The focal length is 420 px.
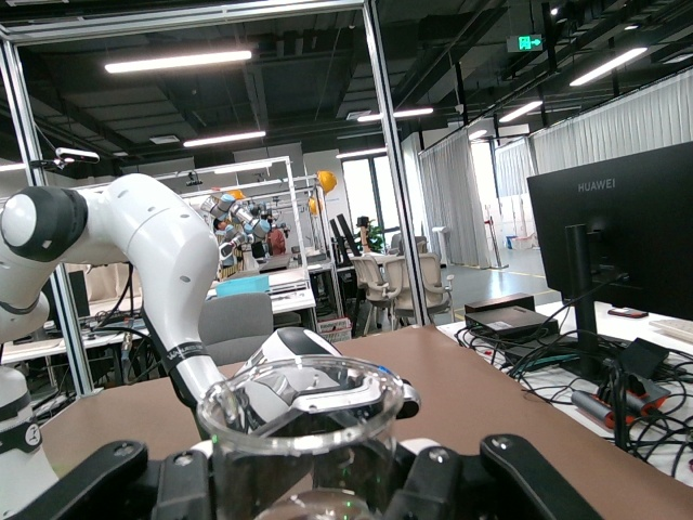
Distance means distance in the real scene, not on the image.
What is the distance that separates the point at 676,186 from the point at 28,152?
167.7cm

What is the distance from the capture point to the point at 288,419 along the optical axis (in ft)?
0.389

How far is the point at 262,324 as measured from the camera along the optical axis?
2.355 metres

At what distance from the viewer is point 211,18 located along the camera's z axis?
4.412ft

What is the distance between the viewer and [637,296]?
2.772 ft

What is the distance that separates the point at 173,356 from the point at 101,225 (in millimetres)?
215

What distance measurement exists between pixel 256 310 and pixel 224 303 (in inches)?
7.90

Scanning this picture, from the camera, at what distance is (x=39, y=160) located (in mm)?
1296

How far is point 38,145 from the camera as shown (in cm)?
131.3

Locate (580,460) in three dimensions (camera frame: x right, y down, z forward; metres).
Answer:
(0.345, 0.296, 0.617)

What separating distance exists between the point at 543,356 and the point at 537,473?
0.994 meters

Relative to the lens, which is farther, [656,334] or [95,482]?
[656,334]

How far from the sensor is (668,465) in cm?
57.8

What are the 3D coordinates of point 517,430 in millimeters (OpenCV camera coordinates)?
(292, 293, 723)

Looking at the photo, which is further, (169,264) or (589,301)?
(589,301)

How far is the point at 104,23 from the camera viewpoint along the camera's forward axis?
4.229ft

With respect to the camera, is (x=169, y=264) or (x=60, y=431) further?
(x=60, y=431)

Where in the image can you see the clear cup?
(298, 434)
